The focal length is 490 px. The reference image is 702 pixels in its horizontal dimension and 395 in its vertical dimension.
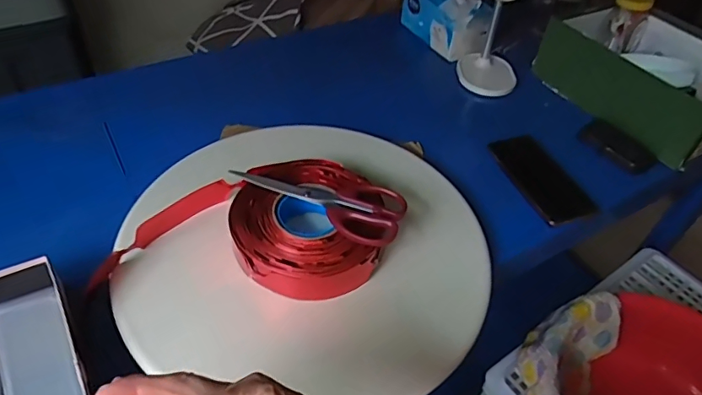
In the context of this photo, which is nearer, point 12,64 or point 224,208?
point 224,208

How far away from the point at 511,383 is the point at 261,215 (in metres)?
0.465

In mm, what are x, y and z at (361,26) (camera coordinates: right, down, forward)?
(26, -415, 1203)

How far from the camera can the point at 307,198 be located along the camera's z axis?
1.783 feet

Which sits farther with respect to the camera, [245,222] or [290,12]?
[290,12]

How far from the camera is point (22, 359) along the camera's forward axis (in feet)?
1.504

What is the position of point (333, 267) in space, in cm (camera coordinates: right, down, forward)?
(-1.7, 7.1, 49.5)

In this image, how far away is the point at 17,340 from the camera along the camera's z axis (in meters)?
0.470

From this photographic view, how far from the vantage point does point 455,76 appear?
905mm

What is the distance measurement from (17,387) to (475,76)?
784 millimetres

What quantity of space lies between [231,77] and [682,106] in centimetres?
98.7

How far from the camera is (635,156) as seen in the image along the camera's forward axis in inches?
28.20

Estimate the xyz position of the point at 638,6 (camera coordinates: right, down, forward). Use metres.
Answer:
(0.512, -0.340, 0.881)

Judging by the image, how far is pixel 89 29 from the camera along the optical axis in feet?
4.610

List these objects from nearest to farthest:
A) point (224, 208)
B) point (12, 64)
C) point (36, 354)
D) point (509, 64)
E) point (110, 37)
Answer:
point (36, 354), point (224, 208), point (509, 64), point (12, 64), point (110, 37)

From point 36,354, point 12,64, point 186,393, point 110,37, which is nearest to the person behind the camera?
point 186,393

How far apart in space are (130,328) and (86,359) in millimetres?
44

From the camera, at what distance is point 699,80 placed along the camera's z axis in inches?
34.10

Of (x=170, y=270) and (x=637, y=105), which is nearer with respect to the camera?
(x=170, y=270)

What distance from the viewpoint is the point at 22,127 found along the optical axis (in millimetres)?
721

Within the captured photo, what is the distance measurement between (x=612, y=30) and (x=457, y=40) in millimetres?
301

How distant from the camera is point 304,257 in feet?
1.642

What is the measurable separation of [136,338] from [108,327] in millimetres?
34
